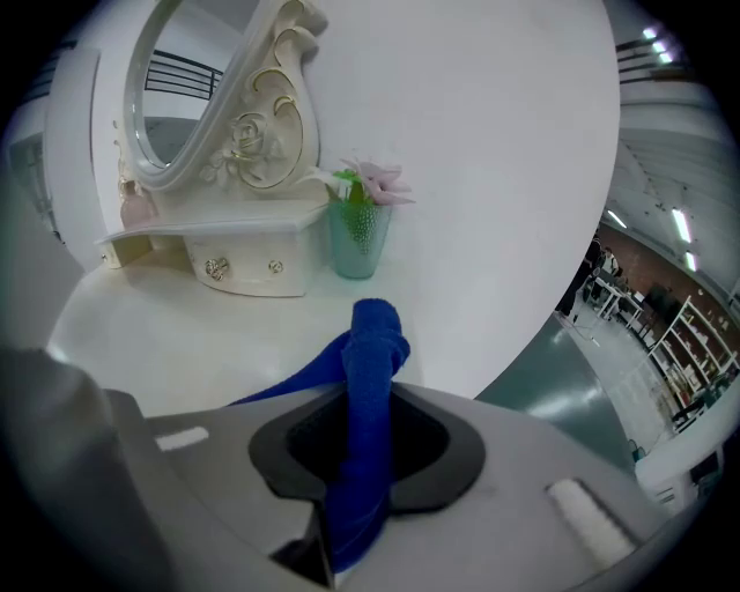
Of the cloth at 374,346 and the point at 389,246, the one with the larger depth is the point at 389,246.
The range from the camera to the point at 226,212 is 168 millimeters.
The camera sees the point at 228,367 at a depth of 116 millimeters.
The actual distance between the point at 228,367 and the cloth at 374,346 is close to 127 millimeters.
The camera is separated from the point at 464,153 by 174 millimeters.
